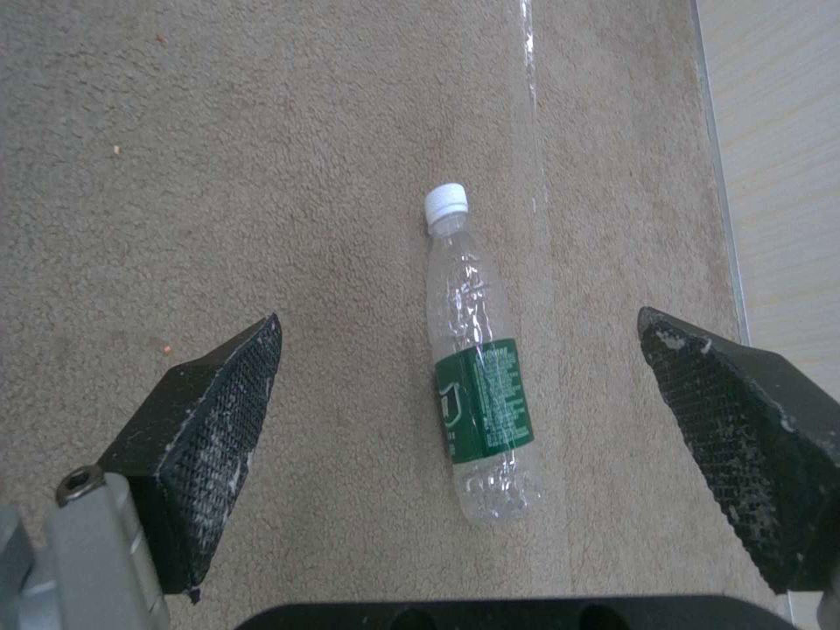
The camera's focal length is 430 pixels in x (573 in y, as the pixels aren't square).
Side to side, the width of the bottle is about 5 cm.
